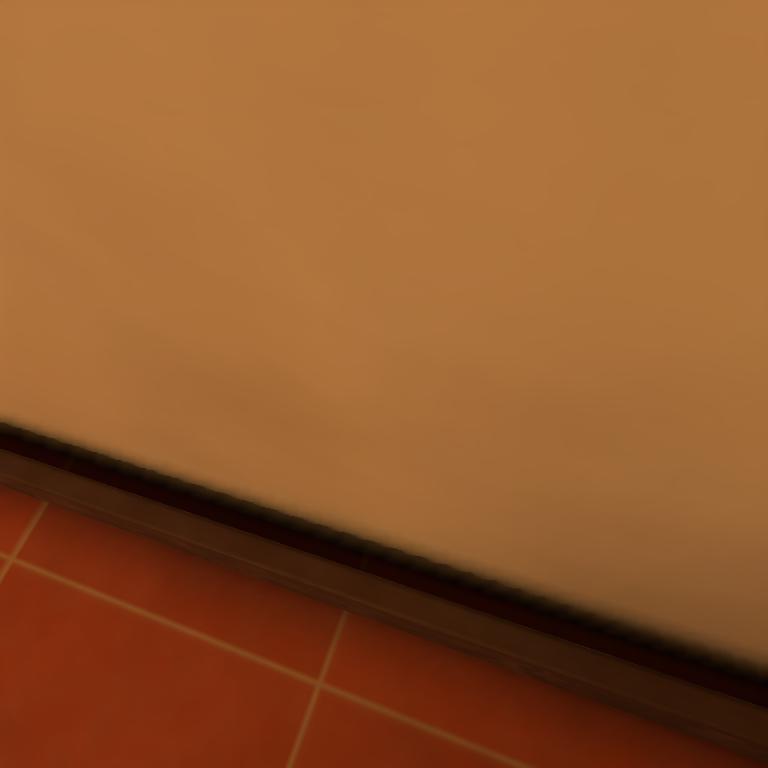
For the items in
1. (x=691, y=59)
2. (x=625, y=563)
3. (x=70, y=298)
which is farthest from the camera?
(x=625, y=563)

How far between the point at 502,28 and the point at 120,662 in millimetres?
633

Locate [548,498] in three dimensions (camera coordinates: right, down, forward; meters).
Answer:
(0.082, 0.057, 0.310)

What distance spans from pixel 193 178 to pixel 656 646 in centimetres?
51.1

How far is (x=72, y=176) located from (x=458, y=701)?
0.49 metres

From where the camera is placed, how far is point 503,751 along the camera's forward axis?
50.4 centimetres

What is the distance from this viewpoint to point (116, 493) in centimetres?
57.3

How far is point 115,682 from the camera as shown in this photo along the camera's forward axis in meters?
0.58

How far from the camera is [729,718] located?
417 mm

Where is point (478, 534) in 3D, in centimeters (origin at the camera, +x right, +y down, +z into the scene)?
(6.2, 9.8, 40.8)

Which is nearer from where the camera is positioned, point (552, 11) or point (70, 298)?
point (552, 11)

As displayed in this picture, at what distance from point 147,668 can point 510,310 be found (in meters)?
0.55

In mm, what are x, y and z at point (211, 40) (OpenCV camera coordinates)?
(-39, -77, 140)

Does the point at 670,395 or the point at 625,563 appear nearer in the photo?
the point at 670,395

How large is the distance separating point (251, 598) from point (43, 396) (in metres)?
0.26

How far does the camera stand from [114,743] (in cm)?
55.2

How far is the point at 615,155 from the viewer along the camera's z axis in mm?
129

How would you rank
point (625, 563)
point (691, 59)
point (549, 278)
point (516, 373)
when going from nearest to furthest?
1. point (691, 59)
2. point (549, 278)
3. point (516, 373)
4. point (625, 563)

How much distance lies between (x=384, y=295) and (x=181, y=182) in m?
0.07

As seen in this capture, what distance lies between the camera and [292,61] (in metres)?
0.14

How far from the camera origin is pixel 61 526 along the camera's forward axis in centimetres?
66.6

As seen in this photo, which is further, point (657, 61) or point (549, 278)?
point (549, 278)

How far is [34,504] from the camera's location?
68.4cm
